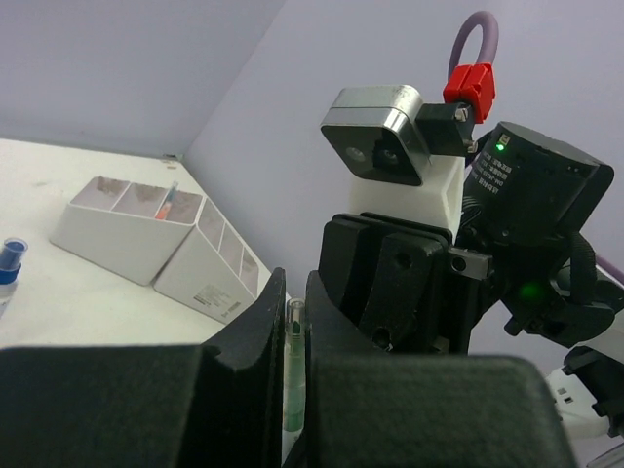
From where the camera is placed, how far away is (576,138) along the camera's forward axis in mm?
619

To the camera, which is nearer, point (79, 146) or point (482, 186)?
point (482, 186)

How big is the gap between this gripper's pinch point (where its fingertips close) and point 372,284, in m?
0.045

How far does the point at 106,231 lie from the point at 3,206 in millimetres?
138

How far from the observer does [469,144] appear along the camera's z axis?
0.500ft

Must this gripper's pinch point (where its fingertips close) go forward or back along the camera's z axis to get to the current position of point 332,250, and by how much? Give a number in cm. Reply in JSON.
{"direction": "forward", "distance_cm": 2.8}

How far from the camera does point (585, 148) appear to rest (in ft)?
2.012

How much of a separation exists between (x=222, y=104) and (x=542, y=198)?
2.810ft

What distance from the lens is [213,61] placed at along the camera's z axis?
805 mm

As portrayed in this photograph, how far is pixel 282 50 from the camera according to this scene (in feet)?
2.769

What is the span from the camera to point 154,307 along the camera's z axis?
54.4 cm

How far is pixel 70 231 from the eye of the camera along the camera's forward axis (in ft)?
1.626

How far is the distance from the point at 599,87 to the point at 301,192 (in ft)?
1.834

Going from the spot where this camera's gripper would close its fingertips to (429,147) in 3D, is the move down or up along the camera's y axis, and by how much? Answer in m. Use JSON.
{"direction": "up", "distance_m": 0.061}

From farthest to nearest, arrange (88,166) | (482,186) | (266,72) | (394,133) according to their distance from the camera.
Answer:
1. (266,72)
2. (88,166)
3. (482,186)
4. (394,133)

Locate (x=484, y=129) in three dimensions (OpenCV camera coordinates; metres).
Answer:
(0.297, -0.192, 0.675)

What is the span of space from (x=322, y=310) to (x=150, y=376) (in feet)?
0.234

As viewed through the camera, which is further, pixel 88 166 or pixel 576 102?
pixel 88 166

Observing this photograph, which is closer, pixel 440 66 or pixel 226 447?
pixel 226 447

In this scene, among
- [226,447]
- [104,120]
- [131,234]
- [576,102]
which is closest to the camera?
[226,447]

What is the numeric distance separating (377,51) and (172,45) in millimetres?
396

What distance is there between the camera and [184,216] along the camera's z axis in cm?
57.2

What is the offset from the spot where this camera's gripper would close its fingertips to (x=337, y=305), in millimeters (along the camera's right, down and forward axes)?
(17, 7, 23)

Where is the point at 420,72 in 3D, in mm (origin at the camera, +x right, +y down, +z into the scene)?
(196, -313, 721)

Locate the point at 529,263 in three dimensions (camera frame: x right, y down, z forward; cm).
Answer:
(13.3, 1.7, 23.7)

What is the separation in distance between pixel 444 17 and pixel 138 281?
2.298 ft

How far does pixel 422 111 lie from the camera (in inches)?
5.84
